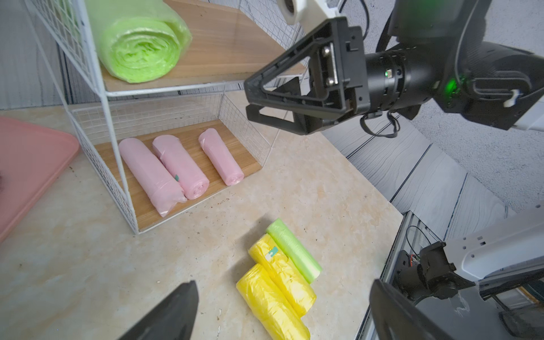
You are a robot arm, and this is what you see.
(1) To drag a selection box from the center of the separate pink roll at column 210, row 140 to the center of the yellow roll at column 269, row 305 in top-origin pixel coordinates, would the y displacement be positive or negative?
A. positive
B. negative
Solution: A. positive
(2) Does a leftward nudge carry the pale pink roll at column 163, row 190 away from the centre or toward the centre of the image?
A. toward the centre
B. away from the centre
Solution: B. away from the centre
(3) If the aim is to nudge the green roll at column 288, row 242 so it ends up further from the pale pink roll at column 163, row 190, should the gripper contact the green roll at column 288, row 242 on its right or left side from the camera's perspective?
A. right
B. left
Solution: B. left
